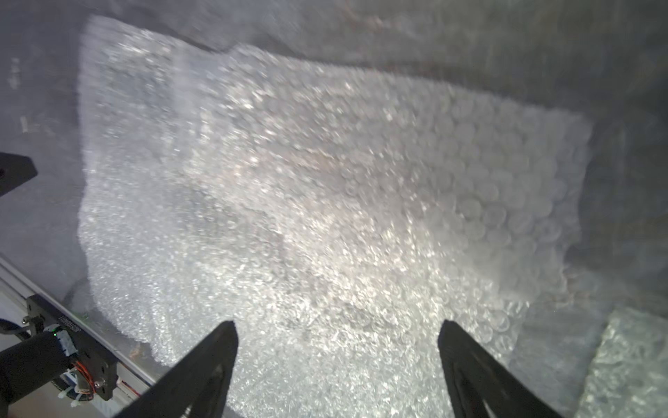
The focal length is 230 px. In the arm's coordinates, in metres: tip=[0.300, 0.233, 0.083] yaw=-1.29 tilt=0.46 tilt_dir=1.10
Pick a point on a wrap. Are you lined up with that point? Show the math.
Wrap: pixel (325, 188)
Where the gripper would land: (372, 266)
Offset right in the image ≈ -0.033 m
Offset up in the image ≈ 0.049 m
Image right, in the arm's axes = (cos(yaw), sin(yaw)) = (cos(-1.29), sin(-1.29)) = (0.277, -0.961)
Image up, in the arm's axes = (-sin(yaw), cos(yaw)) = (0.961, 0.277)
Move = offset right · image right + offset up · image up = -0.033 · (0.277, -0.961) + 0.049 · (0.961, 0.277) = (0.038, 0.045) m
Target = tip + move = (0.300, 0.233) + (0.038, 0.045) = (0.338, 0.278) m
Length of the move = √(0.038² + 0.045²) = 0.059 m
Lined up (within 0.02 m)? 0.059 ≥ 0.02, so no
